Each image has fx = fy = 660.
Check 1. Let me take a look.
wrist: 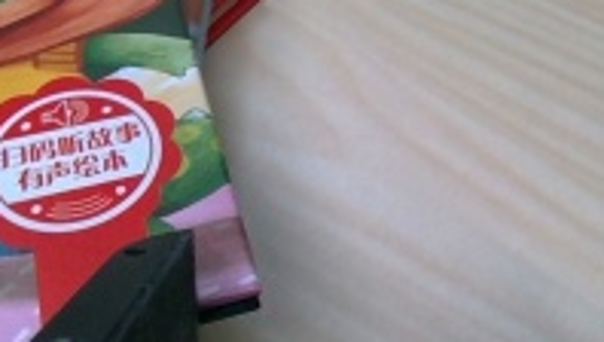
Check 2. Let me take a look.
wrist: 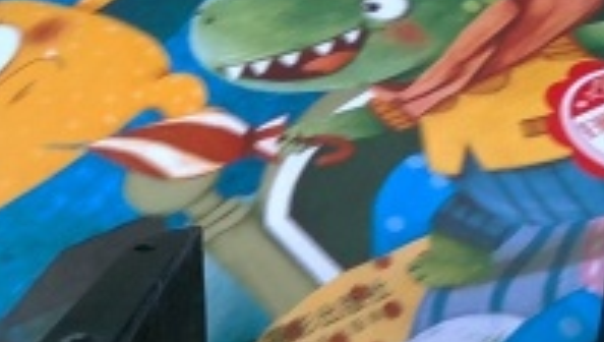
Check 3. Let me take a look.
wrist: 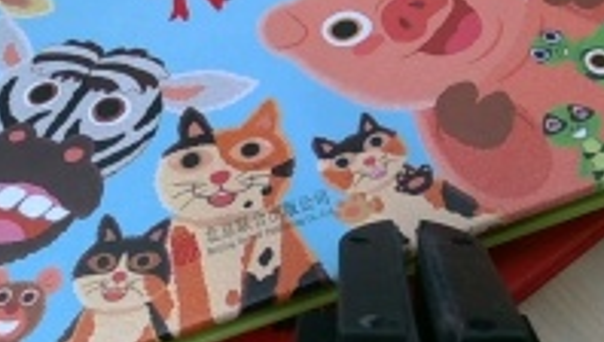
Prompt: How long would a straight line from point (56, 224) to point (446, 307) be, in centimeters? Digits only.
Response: 6.8

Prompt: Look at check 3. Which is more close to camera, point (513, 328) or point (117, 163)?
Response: point (513, 328)

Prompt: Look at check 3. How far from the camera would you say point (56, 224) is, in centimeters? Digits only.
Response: 11.1

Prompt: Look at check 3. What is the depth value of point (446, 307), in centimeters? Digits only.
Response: 7.3

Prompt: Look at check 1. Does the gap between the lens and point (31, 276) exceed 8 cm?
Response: Yes

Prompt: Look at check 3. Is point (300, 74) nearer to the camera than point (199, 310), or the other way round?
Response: point (199, 310)

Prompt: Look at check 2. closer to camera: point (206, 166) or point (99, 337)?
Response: point (99, 337)

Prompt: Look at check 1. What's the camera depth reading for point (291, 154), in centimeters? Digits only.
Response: 16.4

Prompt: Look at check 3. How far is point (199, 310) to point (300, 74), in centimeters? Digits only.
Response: 5.1

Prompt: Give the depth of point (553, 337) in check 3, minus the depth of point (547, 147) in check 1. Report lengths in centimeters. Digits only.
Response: -3.8

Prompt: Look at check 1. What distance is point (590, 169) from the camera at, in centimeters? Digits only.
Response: 15.8

